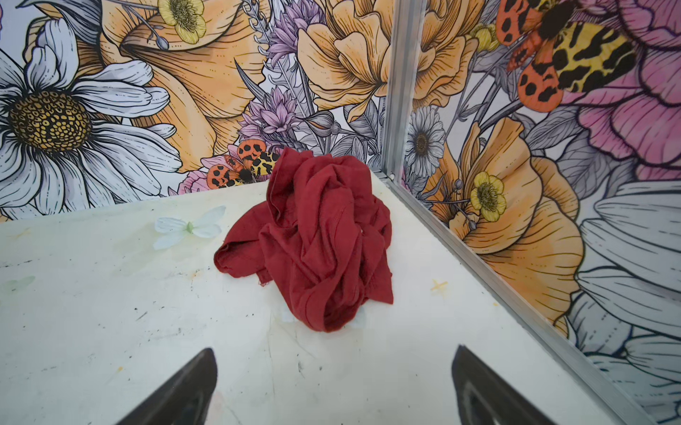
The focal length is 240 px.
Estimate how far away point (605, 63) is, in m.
0.197
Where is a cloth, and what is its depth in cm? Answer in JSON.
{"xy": [320, 239], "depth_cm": 22.2}
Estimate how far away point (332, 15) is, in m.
0.385
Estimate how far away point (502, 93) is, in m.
0.285
